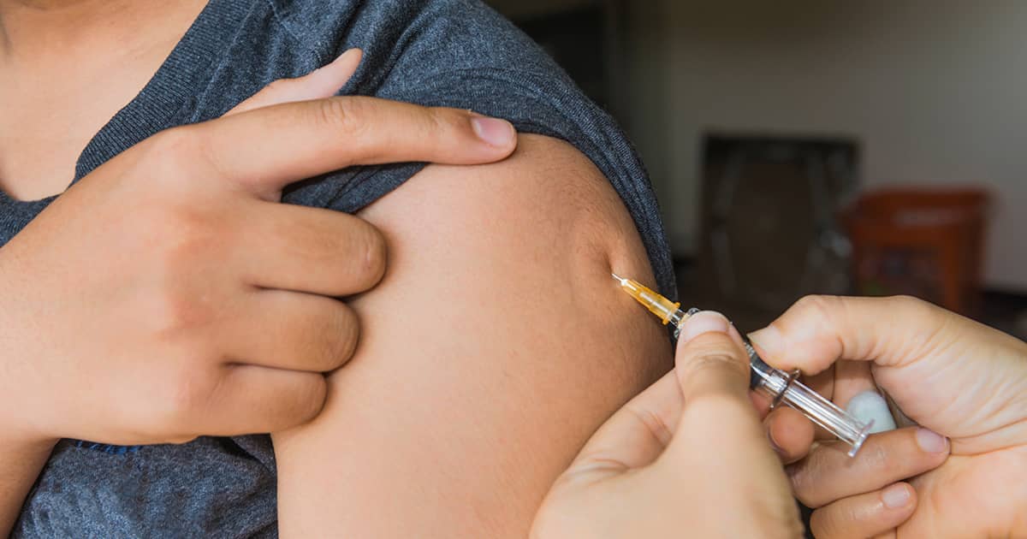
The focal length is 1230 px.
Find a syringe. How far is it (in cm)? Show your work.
Pixel: (765, 375)
Opposite edges: (613, 276), (863, 441)
Span in pixels = √((863 - 613)² + (441 - 276)²) = 300 px
Actual span ≈ 9.0 cm
Distance from the camera = focal length × actual span / span in pixels = 1230 × 9.0 / 300 = 36.9 cm
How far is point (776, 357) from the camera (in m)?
0.379
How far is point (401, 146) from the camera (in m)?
0.344
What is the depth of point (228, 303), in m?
0.328
